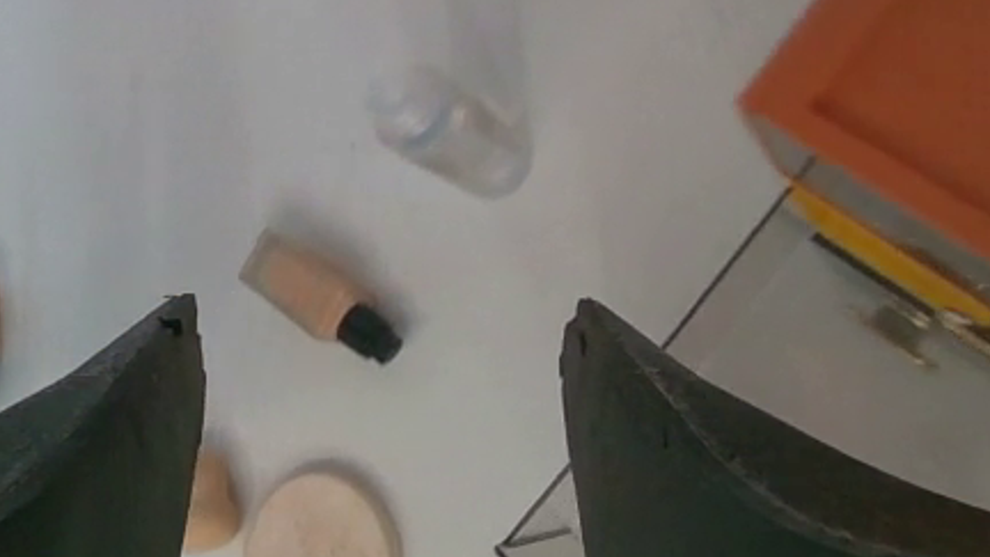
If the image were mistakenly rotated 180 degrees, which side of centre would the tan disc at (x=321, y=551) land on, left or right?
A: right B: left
A
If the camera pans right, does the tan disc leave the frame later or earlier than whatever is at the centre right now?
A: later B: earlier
B
